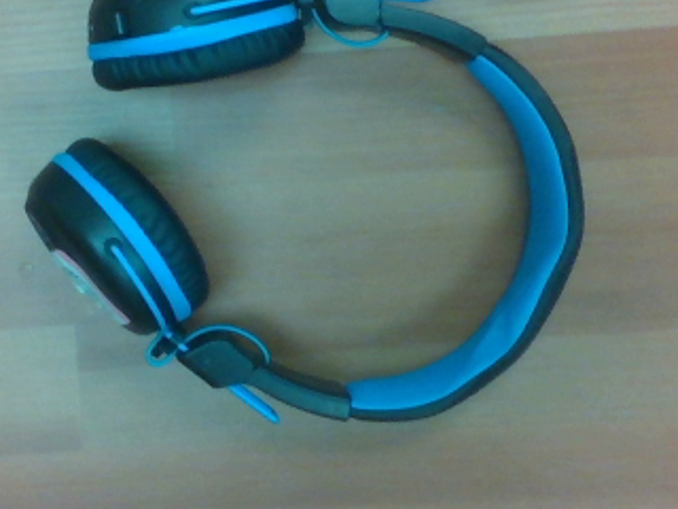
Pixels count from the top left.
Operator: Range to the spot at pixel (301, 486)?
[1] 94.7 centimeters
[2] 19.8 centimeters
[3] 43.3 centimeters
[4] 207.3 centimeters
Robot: [3]
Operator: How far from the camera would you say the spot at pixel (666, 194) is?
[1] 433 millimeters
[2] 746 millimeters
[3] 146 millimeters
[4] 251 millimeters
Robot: [1]
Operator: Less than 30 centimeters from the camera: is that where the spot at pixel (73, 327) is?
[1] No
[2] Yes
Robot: [1]
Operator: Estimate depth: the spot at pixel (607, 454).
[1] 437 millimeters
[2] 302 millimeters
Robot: [1]
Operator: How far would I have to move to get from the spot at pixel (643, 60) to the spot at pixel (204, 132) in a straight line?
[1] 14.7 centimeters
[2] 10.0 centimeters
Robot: [1]
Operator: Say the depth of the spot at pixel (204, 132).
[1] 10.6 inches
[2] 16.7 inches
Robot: [2]
